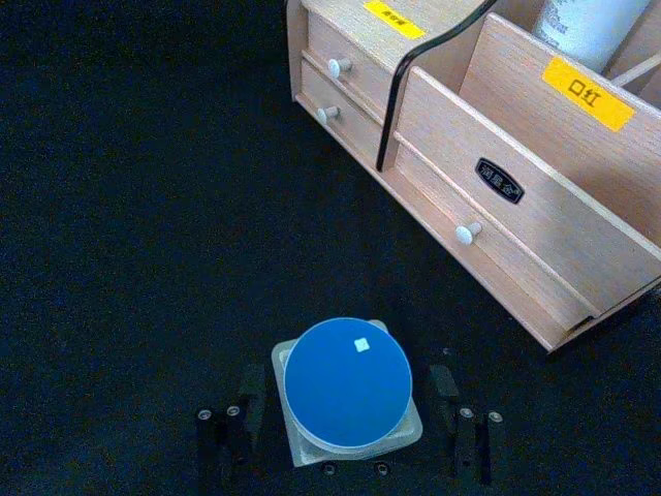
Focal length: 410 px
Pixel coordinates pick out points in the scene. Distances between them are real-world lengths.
I want to know how far pixel (334, 357) is from pixel (23, 175).
Around 271 millimeters.
State how much farther from the camera pixel (215, 259) is than pixel (334, 357).
86 millimeters more distance.
Pixel (23, 175) or pixel (53, 464), farther from camera?
The farther one is pixel (23, 175).
Depth to pixel (287, 405), please.
The camera is 172 millimeters from pixel (287, 405).
What's the camera depth reading for pixel (439, 96)?
I'd estimate 220 millimeters.
